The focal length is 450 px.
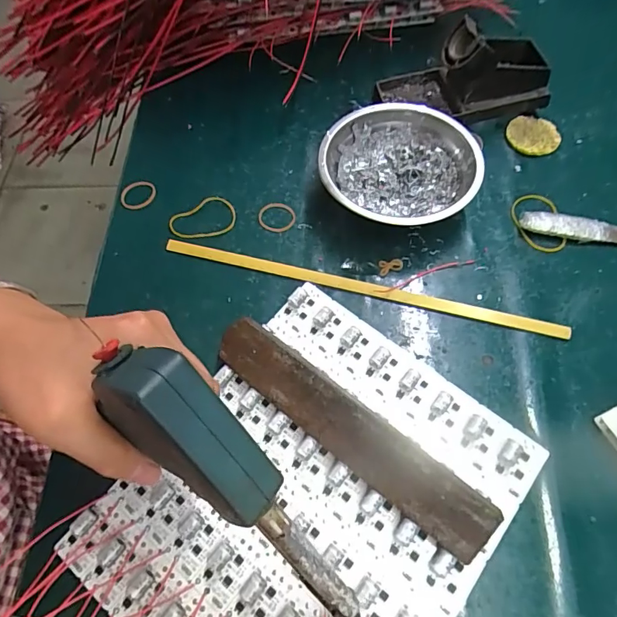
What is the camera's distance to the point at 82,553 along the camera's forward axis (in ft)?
0.889

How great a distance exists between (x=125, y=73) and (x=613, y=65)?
495mm

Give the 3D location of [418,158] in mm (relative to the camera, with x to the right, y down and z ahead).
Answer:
(97, -132, 396)

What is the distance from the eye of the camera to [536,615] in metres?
0.255

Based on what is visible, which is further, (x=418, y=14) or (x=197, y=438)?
(x=418, y=14)

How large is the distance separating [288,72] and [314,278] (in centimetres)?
24.8

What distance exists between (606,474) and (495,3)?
49.9 centimetres

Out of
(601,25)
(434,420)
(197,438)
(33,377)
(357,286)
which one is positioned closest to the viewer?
(197,438)

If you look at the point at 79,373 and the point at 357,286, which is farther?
the point at 357,286

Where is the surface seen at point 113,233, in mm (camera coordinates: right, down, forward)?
(-165, -64, 383)

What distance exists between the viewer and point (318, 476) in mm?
289

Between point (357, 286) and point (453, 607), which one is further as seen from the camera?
point (357, 286)

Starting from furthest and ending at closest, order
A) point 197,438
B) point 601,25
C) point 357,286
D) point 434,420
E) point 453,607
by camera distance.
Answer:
1. point 601,25
2. point 357,286
3. point 434,420
4. point 453,607
5. point 197,438

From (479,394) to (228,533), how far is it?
188 mm

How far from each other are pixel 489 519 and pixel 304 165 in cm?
31.7

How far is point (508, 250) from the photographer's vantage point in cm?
36.5

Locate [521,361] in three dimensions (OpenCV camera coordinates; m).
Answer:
(0.152, 0.038, 0.321)

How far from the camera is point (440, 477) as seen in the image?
0.263 m

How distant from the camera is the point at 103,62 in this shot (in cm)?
46.3

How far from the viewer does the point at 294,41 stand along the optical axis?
47.9 centimetres

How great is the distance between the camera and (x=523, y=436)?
0.296 meters

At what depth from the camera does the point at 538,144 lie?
16.07 inches

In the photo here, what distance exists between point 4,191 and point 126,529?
59.20 inches
